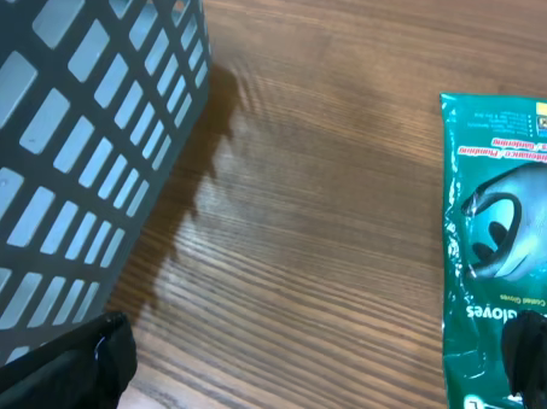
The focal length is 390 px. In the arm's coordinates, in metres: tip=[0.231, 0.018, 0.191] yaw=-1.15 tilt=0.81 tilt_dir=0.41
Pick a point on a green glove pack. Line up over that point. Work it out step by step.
Green glove pack: at (525, 229)
Where the gripper would land: (318, 335)
Offset right in the picture ≈ 0.158 m
Offset up in the picture ≈ 0.077 m
Picture right, in the arm's axes = (cos(yaw), sin(yaw)) = (cos(-1.15), sin(-1.15)) = (0.408, -0.913)
Picture up, in the arm's axes = (-sin(yaw), cos(yaw)) = (0.913, 0.408)
Move = offset right × picture right + offset up × picture up = 0.158 × (0.408, -0.913) + 0.077 × (0.913, 0.408) = (0.135, -0.113) m
New position = tip + move = (0.231, 0.018) + (0.135, -0.113) = (0.366, -0.095) m
Distance to move = √(0.135² + (-0.113)²) = 0.176 m
Already lined up (within 0.02 m)? 0.176 ≥ 0.02, so no
